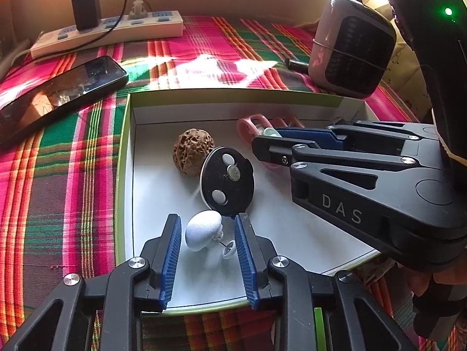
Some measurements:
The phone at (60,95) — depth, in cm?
about 18.3 cm

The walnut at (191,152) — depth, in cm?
about 13.8 cm

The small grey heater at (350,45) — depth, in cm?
about 19.4 cm

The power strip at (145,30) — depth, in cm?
about 27.7 cm

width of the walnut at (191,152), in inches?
about 0.9 in

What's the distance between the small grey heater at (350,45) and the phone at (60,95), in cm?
about 33.0 cm

